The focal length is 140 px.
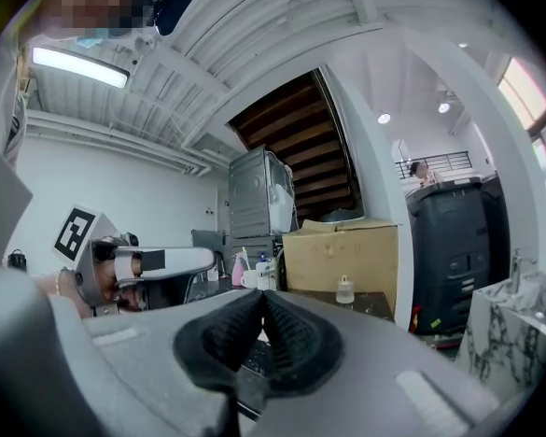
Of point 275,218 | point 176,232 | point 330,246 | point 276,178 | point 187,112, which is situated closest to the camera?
point 330,246

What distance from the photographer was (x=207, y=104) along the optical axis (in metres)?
1.455

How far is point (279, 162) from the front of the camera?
141.8cm

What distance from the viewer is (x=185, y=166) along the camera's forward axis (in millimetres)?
2309

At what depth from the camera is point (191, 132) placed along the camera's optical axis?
5.136 feet

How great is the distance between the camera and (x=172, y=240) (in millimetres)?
2012

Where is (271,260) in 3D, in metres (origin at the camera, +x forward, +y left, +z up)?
(0.710, 0.009, -0.220)

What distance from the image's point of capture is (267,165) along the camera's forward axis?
1219 millimetres

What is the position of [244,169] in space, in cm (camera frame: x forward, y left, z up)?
(133.3, 28.3, 48.7)

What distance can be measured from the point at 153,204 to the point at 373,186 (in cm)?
288.7

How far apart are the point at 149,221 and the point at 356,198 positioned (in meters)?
3.496

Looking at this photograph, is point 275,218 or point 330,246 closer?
point 330,246

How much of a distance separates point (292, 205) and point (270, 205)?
32.7 centimetres

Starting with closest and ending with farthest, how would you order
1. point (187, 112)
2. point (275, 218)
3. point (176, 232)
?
point (275, 218), point (187, 112), point (176, 232)

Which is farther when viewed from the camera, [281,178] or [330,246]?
[281,178]

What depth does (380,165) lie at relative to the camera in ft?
2.267

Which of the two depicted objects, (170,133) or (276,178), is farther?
(170,133)

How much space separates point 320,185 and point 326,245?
75.27 inches

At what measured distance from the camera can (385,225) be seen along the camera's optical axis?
472 mm

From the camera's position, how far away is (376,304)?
0.388 m

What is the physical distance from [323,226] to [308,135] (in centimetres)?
131.4

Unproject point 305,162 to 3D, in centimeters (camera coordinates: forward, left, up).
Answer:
(205.9, -50.4, 84.9)

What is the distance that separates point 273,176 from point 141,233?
6.924 ft
